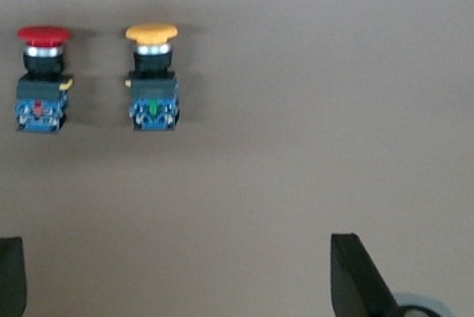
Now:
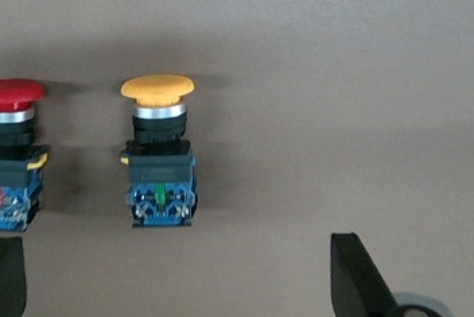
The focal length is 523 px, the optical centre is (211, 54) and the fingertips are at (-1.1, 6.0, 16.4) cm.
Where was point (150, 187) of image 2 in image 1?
[146, 102]
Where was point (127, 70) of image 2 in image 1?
[129, 20]
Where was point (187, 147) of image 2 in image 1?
[172, 75]
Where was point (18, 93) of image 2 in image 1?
[52, 36]
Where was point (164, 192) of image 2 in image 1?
[156, 105]
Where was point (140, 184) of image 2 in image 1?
[139, 99]
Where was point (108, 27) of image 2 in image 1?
out of view
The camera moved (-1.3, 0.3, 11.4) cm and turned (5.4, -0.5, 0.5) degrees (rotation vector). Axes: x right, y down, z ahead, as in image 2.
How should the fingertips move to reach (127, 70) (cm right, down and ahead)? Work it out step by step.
Same point in image 1: (129, 20)
Lens distortion: small
With the camera's turn undone = (129, 20) rotated by (-5.4, 0.5, -0.5) degrees = (134, 70)
Parallax in x = 134 - 127 = 7 px, too small to triangulate
Depth by eye ≈ 29.7 cm
Right of the camera = (x - centre x) · depth / focal length = (127 - 211) · 29.7 / 523 = -4.8 cm
Down from the camera = (y - centre y) · depth / focal length = (70 - 54) · 29.7 / 523 = 0.9 cm
Offset = (right, down, depth) - fingertips = (-4.8, 0.9, 29.7) - (-1.1, 6.0, 16.4) = (-3.7, -5.1, 13.3) cm
Between the fingers? no
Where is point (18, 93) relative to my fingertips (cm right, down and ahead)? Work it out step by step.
Same point in image 1: (52, 36)
Lens distortion: small
With the camera's turn undone = (52, 36) rotated by (-5.4, 0.5, -0.5) degrees = (57, 87)
Parallax in x = 57 - 18 = 39 px
Pixels from centre = 57 - 211 = -154 px
Depth = (focal length · move right - pixels from centre · move ahead) / parallax = (523 · (-1.3) - (-154) · 11.4) / 39 = (-679.9 - (-1755.6)) / 39 = 1075.7 / 39 = 27.6 cm
Right of the camera = (x - centre x) · depth / focal length = (18 - 211) · 27.6 / 523 = -10.2 cm
Down from the camera = (y - centre y) · depth / focal length = (93 - 54) · 27.6 / 523 = 2.1 cm
Offset = (right, down, depth) - fingertips = (-10.2, 2.1, 27.6) - (-1.1, 6.0, 16.4) = (-9.1, -3.9, 11.2) cm
Between the fingers? no
